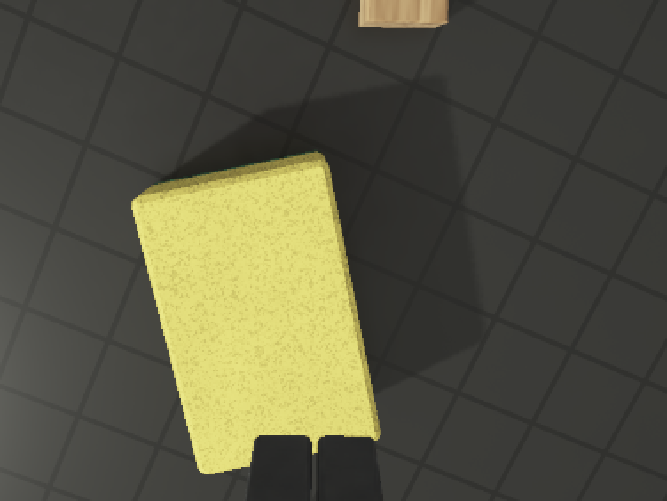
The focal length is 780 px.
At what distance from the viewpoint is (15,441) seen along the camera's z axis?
0.976ft

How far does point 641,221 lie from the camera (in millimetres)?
294

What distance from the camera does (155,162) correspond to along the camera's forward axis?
278 mm

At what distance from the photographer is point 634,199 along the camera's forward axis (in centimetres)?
29.2

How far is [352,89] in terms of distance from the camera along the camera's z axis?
0.277 m

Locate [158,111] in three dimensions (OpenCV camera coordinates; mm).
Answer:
(-62, -49, 274)

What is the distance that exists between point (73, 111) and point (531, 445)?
21.5 cm

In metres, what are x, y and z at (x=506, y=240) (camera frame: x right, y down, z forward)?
(0.064, -0.004, 0.292)

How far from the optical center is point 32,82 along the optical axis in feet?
0.885

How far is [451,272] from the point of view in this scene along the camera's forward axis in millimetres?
294

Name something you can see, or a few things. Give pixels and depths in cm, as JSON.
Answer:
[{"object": "sponge", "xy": [256, 306], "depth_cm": 25.3}]

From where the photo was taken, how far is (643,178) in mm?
290
